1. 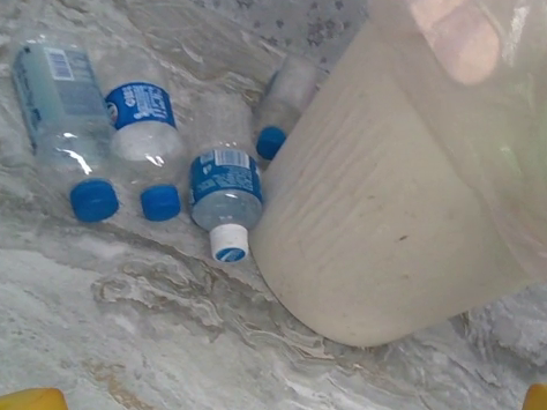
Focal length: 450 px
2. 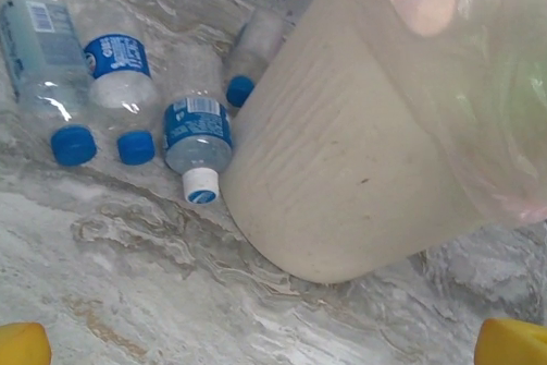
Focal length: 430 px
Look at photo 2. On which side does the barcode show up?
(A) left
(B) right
A
